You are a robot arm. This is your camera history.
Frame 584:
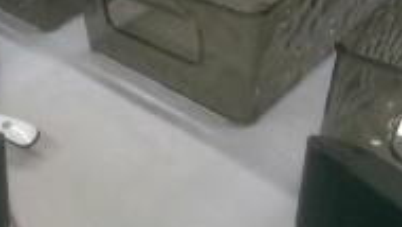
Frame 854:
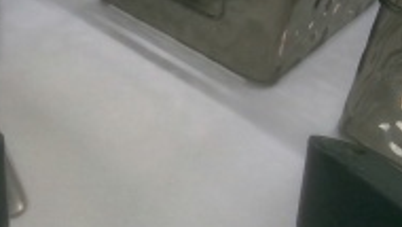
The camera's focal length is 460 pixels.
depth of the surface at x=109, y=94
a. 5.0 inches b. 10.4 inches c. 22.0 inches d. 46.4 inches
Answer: b
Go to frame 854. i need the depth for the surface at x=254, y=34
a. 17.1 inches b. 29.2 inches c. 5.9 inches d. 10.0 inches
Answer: d
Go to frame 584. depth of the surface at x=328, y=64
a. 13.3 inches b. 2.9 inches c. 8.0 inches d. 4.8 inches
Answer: a
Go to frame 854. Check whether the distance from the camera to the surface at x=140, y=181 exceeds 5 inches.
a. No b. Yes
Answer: b
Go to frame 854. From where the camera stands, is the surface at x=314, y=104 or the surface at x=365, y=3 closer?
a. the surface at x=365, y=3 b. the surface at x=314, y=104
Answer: b
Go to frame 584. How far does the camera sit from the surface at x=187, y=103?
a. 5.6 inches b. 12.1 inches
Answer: b
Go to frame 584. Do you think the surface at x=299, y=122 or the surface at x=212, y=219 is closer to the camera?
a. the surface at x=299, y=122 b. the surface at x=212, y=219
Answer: b
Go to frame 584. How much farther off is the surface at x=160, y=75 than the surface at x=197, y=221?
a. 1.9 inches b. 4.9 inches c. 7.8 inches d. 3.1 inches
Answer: d
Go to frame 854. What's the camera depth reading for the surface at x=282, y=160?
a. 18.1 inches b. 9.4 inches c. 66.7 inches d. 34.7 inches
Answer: b
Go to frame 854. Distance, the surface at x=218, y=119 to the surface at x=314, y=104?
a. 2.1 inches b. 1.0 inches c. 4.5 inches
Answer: a
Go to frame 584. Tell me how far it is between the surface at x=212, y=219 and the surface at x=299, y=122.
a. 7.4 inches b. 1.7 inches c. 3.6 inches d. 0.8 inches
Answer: c
